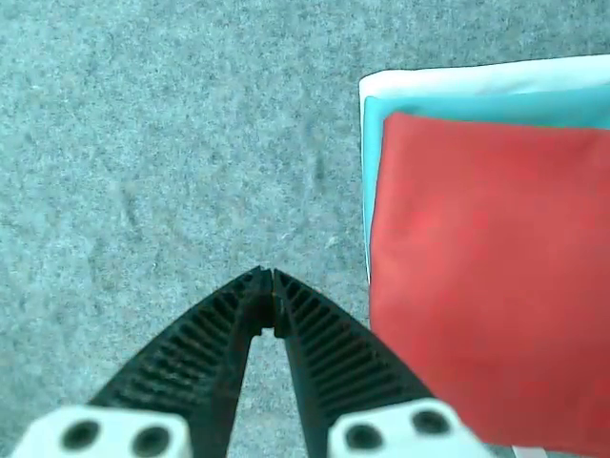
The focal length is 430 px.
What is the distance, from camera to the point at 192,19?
235 mm

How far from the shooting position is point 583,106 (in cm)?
20.6

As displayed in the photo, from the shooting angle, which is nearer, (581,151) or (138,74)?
(581,151)

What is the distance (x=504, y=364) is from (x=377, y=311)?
59 mm

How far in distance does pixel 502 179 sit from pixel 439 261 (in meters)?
0.046

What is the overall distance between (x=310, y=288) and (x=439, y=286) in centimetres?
9.4

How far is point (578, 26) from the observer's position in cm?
21.9

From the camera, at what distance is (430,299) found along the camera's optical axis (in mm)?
195

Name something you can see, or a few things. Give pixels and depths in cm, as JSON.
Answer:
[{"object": "teal shirt", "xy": [477, 103], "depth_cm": 21.1}, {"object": "red shirt", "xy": [477, 287], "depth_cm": 19.3}]

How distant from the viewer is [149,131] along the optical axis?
246mm

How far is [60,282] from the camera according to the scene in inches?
10.44

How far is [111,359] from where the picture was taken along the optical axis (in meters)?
0.270

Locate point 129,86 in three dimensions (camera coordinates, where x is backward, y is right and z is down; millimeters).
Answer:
(-243, -95, -76)

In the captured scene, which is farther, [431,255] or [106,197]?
[106,197]

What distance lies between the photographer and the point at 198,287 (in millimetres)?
257

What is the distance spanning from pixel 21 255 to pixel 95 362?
0.080 m

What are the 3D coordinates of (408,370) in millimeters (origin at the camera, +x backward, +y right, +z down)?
(-92, 23, 31)

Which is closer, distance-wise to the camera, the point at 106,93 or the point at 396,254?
the point at 396,254
